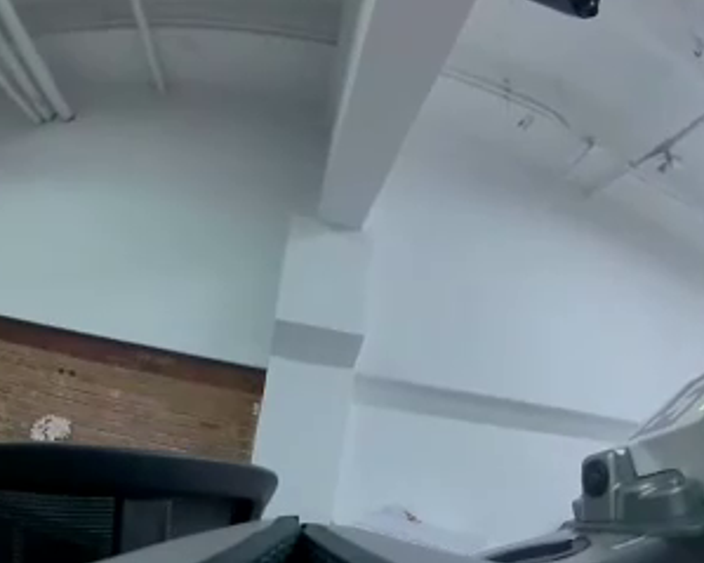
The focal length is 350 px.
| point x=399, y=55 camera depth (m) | 0.92 |
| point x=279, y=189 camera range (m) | 2.04 |
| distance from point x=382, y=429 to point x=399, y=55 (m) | 1.64 |
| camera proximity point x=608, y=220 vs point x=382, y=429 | point x=382, y=429 |
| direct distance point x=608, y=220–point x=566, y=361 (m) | 1.28 |
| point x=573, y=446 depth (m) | 1.99 |
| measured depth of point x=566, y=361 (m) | 2.11 |
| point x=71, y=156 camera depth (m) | 1.86 |
